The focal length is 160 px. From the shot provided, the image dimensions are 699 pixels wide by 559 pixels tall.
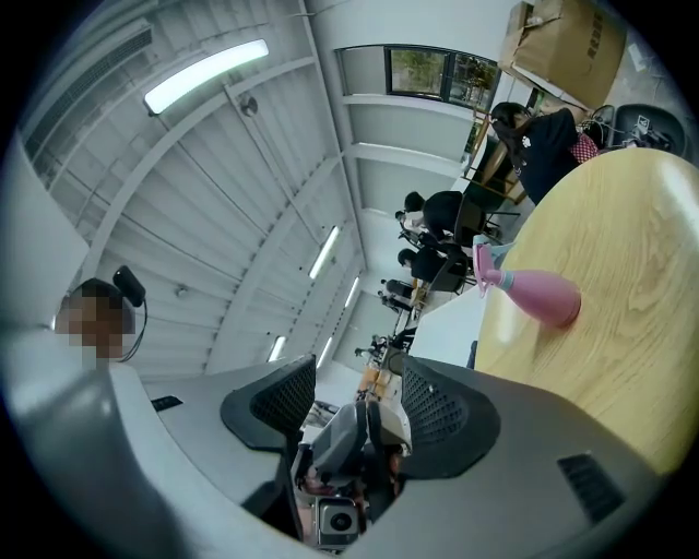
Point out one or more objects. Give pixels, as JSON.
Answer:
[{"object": "tabletop", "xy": [612, 339]}, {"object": "bottle", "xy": [534, 292]}]

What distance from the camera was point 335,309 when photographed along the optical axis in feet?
13.606

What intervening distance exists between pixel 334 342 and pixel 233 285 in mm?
2831

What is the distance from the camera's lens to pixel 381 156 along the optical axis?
2.418 m

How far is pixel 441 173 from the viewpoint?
86.53 inches

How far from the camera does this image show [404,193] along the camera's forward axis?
309.2 cm

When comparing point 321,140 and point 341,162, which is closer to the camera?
point 321,140

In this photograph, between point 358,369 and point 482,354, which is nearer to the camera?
point 482,354

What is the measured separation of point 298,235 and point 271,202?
79.4 cm

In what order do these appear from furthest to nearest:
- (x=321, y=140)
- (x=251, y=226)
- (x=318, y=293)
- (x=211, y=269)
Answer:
(x=318, y=293), (x=321, y=140), (x=251, y=226), (x=211, y=269)

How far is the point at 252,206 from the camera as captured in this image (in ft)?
5.445

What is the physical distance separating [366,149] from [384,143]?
0.329m

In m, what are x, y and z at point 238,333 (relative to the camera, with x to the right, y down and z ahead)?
(-1.669, 0.800, 1.999)

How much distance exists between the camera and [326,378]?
3.774 meters

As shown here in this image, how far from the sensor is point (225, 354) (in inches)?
64.66

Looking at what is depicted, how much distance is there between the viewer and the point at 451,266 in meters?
1.503

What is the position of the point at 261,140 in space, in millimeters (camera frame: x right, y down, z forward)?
(-1038, -1516, 1359)

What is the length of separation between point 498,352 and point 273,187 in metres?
2.446
